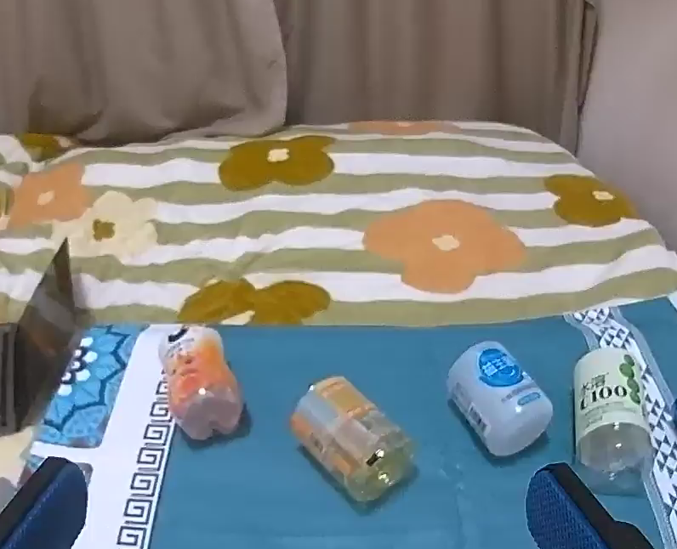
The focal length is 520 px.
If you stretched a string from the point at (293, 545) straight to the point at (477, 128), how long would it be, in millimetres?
Looks like 1280 millimetres.
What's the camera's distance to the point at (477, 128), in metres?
Roughly 1.386 metres.
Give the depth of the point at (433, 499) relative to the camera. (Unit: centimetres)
The camera is 36.1 centimetres from the point at (433, 499).
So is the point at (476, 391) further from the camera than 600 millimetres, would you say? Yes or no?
No
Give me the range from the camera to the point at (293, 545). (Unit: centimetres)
I'd estimate 33.3 centimetres.
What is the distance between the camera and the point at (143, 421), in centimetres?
Depth: 42.1 centimetres.
